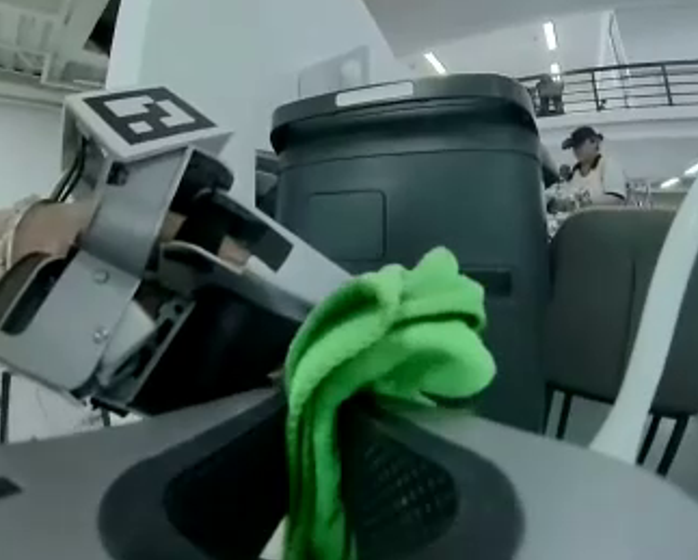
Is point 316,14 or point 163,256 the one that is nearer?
point 163,256

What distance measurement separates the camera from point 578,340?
0.626 meters

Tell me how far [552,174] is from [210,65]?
2.145 ft

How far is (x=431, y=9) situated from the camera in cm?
409.5

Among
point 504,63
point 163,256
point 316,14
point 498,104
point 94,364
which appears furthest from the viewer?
point 504,63

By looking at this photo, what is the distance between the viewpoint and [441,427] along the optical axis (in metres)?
0.081

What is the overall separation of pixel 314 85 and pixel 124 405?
2048mm

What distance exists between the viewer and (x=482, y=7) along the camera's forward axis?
12.831ft

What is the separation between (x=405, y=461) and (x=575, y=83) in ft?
19.509

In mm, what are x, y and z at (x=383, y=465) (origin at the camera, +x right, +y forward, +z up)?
(10, 85, -51)

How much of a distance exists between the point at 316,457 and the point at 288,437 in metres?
0.011

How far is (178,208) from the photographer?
0.444ft

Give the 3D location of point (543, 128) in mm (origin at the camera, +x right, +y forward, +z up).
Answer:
(2969, 4215, 2180)

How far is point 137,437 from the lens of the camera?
2.59 inches

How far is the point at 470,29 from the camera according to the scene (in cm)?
439.8

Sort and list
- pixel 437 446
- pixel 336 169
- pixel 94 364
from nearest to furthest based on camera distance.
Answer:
pixel 437 446 → pixel 94 364 → pixel 336 169

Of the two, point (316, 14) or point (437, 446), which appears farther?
point (316, 14)

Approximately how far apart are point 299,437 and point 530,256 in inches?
19.74

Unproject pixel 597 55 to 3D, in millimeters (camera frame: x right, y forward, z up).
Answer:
(3956, 3702, 3312)

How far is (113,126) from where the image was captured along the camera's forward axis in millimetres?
112

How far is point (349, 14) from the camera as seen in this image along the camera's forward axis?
2177 millimetres

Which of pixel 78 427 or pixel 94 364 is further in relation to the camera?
pixel 78 427

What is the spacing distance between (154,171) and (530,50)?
625.9cm
